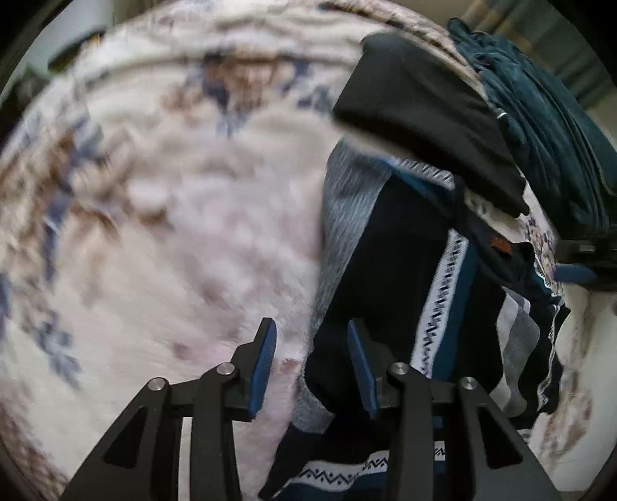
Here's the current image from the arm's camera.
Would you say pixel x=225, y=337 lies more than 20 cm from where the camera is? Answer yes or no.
No
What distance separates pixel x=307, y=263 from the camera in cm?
17.0 cm
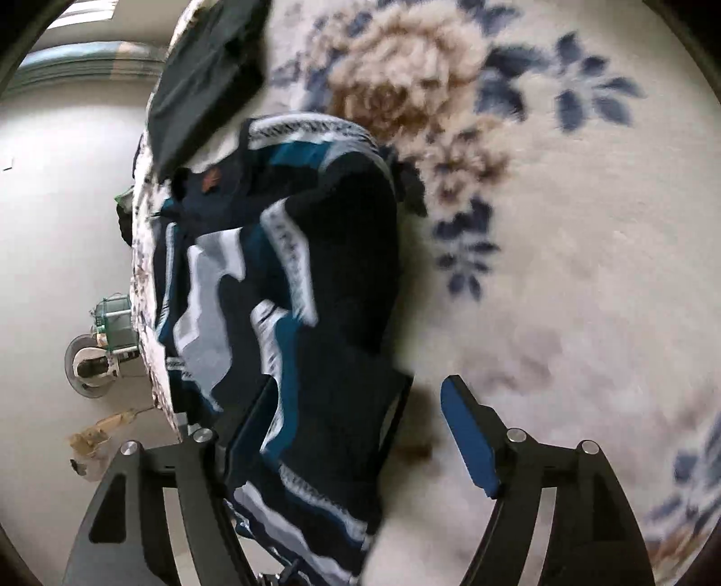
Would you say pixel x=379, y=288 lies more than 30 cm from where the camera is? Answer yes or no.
No
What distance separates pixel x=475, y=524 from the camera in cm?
12.1 cm
